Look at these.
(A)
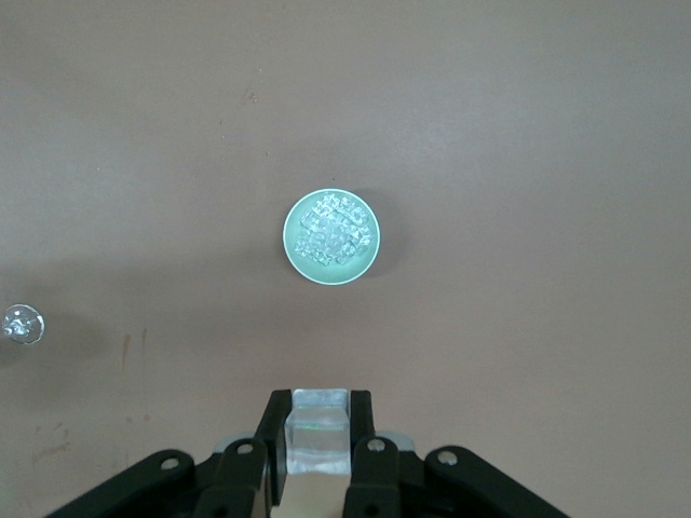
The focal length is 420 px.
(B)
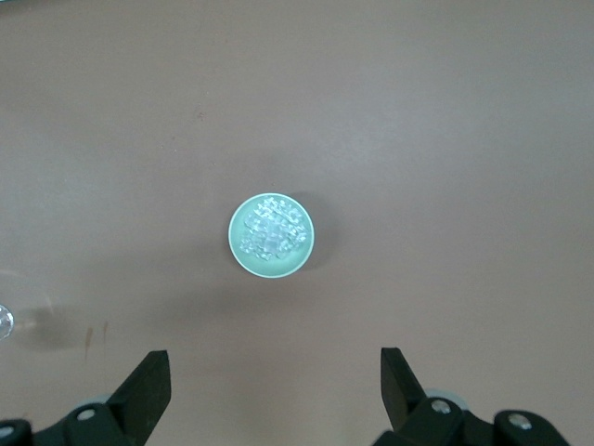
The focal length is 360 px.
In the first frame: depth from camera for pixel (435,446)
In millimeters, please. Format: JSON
{"result_mm": 685}

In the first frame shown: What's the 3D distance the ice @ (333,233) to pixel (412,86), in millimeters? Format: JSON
{"result_mm": 235}

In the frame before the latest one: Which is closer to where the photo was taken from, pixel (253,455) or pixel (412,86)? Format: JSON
{"result": "pixel (253,455)"}

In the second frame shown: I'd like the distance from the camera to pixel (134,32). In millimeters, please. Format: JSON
{"result_mm": 588}

